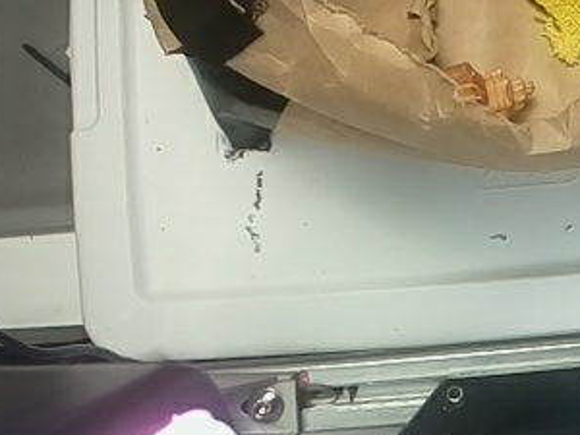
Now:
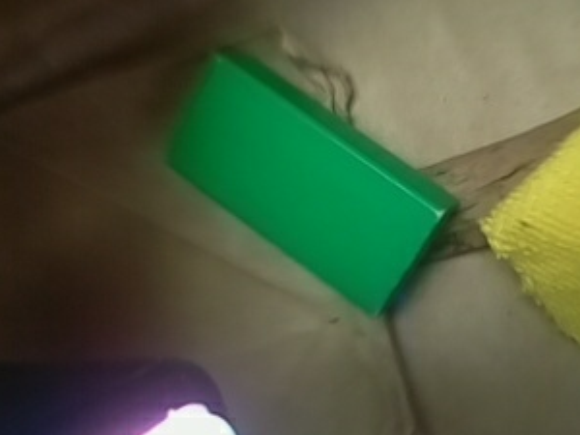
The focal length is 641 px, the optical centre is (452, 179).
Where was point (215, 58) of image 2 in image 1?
out of view
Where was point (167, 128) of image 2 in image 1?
out of view
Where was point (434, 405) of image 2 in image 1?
[443, 13]
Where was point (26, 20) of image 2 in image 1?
out of view
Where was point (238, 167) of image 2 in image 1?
out of view
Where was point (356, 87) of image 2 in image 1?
out of view
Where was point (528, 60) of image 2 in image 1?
out of view
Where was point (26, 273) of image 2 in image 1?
out of view
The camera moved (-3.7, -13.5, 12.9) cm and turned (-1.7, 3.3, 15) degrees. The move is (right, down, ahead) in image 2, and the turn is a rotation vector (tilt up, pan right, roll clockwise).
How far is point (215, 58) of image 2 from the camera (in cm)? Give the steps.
Match in image 1: out of view, so can't triangulate
Estimated depth ≈ 13.9 cm
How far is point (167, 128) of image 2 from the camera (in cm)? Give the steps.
Match in image 1: out of view, so can't triangulate
Estimated depth ≈ 15.9 cm
